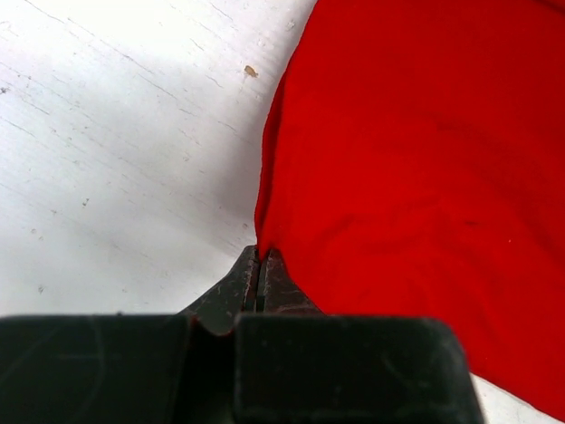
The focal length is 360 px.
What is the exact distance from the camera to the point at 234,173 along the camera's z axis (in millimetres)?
188

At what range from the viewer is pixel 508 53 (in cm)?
18.4

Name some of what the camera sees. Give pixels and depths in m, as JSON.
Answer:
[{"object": "red cloth", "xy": [420, 177], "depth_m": 0.197}]

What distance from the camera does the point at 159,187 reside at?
0.19 metres

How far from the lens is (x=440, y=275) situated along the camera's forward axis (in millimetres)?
215

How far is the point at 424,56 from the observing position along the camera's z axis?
0.592 ft

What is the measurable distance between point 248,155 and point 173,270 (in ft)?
0.25

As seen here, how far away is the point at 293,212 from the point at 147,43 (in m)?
0.11

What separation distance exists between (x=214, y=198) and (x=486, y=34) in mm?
163

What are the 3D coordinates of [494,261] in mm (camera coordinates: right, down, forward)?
(130, 30, 218)

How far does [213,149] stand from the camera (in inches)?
7.24

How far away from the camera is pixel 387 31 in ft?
0.57

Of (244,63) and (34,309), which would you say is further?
(34,309)

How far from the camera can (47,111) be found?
0.560 feet

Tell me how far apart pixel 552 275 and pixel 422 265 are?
88mm

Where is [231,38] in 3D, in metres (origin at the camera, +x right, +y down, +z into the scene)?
(-0.025, -0.083, 0.171)

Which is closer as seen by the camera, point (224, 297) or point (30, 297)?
point (224, 297)

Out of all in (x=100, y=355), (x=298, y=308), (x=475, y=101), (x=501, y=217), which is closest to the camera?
(x=100, y=355)
